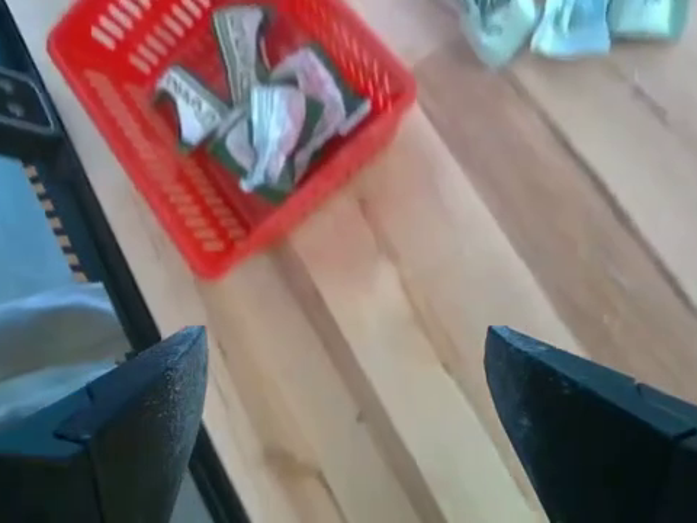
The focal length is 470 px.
Input: How far past the fingertips, in the pointing direction, is the packet at (x=572, y=31), in m?
Output: 0.123 m
Input: How far past the fingertips, in the pointing direction, is the red basket at (x=118, y=38), in m?
Output: 0.171 m
Input: Relative to where the hand is now, is the packet at (x=572, y=31) left or right?
Output: right
Input: Does the red basket at (x=118, y=38) appear on the left or right relative to the tool tip?
Output: left
